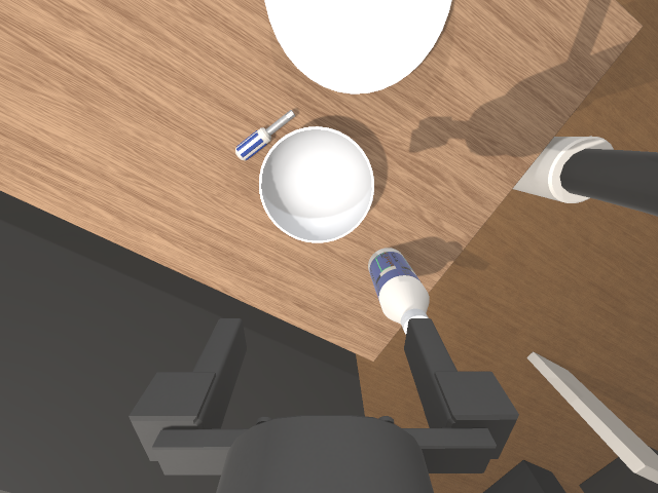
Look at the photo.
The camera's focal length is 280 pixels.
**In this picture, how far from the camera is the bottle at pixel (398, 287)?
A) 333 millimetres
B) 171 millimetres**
A

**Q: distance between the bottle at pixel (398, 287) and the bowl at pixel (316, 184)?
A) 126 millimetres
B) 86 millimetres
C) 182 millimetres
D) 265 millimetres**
C

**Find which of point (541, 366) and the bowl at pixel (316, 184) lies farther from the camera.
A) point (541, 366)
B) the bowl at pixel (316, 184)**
A

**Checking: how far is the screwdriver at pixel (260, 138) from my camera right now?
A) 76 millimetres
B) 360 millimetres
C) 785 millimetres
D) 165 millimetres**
B

